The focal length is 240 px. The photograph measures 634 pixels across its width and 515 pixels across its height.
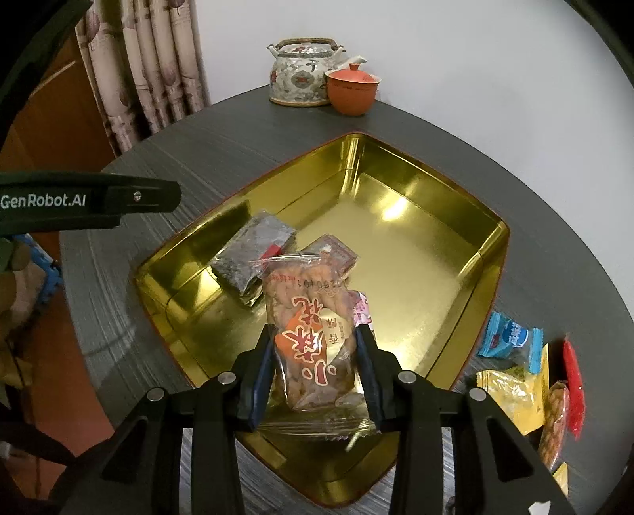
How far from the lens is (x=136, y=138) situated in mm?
628

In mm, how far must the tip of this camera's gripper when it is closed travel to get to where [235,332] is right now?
62

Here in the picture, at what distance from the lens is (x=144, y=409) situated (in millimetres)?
52

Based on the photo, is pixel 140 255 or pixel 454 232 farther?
pixel 454 232

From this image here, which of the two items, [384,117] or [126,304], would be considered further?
[384,117]

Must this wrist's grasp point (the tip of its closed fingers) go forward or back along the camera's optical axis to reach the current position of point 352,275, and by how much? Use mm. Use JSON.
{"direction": "forward", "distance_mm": 53}

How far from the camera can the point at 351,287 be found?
0.582ft

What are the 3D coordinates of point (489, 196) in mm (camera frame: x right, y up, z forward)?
(235, 96, 258)

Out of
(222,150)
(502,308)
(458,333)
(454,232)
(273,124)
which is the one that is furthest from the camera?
(273,124)

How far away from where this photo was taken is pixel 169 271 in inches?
5.68

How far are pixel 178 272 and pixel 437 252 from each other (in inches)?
8.23

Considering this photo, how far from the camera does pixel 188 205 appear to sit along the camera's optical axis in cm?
22.0

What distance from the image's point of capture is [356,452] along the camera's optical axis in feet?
0.38

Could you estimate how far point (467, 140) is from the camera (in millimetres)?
332

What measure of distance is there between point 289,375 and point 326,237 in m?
0.10

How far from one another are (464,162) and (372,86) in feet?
0.59

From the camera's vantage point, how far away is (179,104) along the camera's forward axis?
675 mm

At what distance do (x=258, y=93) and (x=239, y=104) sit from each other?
7.1 centimetres

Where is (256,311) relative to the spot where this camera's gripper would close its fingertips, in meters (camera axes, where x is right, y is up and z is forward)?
(-0.042, 0.006, 0.035)

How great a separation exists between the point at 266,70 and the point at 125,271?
2.090 feet

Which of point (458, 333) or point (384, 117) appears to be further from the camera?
point (384, 117)

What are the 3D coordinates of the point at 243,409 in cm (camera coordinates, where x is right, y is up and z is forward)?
(-2.2, -4.4, 6.4)

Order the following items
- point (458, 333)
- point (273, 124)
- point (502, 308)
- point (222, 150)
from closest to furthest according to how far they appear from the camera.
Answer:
point (458, 333), point (502, 308), point (222, 150), point (273, 124)

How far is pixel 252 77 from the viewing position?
1.802 ft

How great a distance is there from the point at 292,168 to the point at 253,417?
17.3 cm

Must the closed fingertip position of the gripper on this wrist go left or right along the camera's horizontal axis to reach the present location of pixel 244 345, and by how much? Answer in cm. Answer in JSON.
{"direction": "left", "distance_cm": 4.8}

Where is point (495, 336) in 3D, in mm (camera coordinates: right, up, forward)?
(142, -55, 149)
